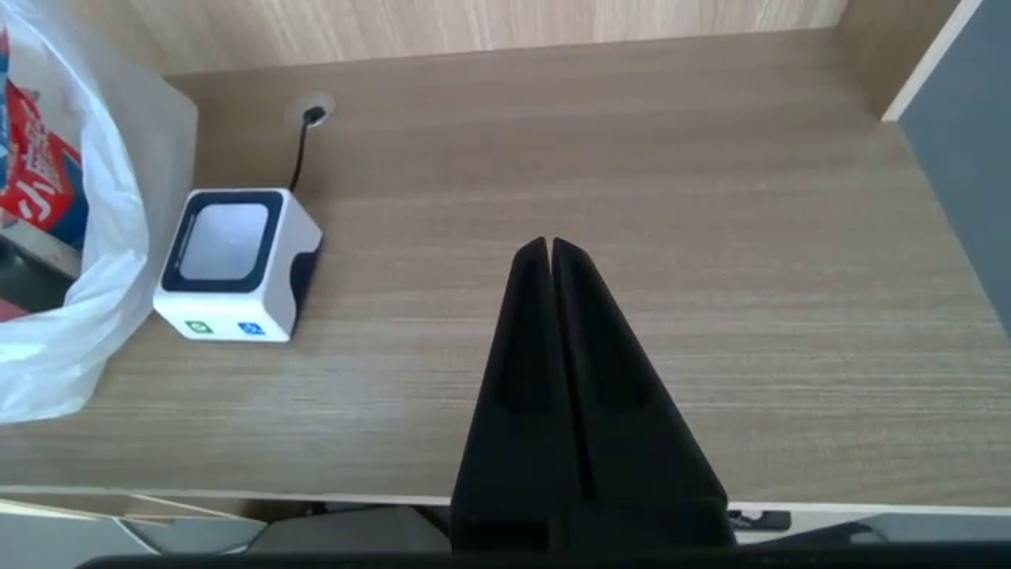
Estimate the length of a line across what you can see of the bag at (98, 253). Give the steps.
True span ≈ 29.8 cm
Endpoints: (98, 35), (98, 376)
Span in pixels = 376 - 35 = 341 px
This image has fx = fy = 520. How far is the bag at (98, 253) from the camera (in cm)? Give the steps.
Depth = focal length * true span / span in pixels = 520 * 29.8 / 341 = 45.4 cm
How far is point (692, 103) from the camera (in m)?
0.530
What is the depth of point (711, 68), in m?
0.556
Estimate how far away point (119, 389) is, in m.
0.417
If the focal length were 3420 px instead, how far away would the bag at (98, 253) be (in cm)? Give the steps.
Depth = focal length * true span / span in pixels = 3420 * 29.8 / 341 = 298.9 cm
